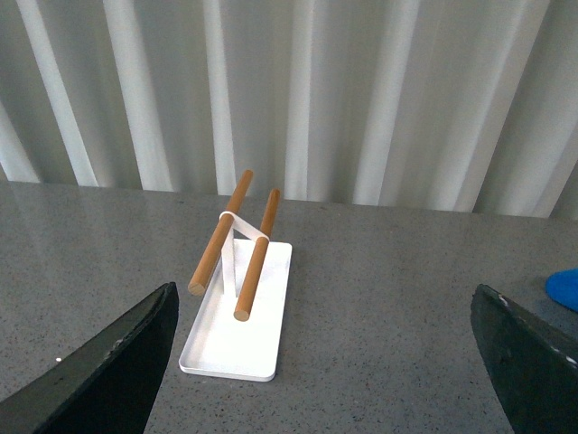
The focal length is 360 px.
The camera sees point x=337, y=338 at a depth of 43.7 centimeters.
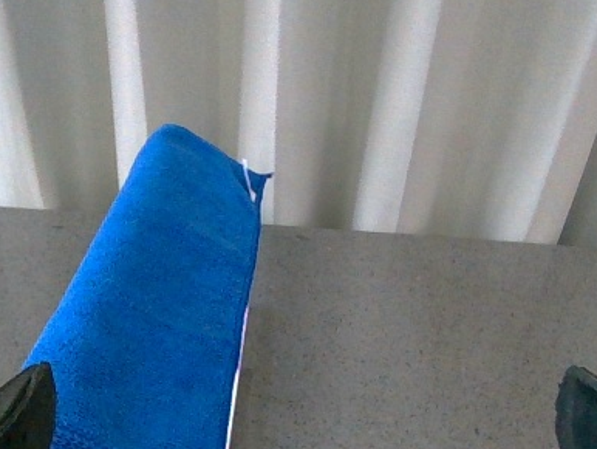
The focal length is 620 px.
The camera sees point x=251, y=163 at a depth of 69.5 centimeters.
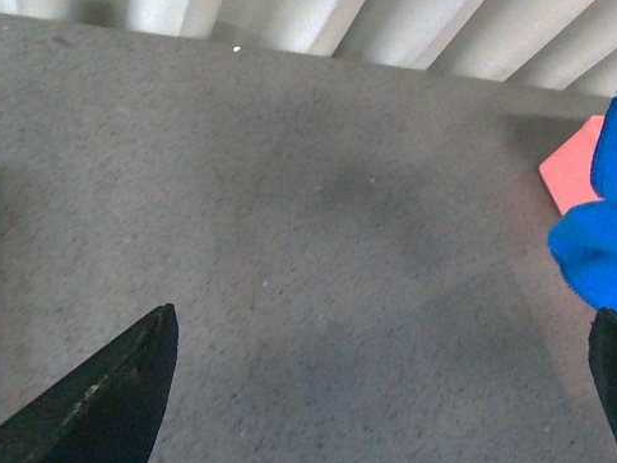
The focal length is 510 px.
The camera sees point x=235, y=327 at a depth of 41.2 centimeters.
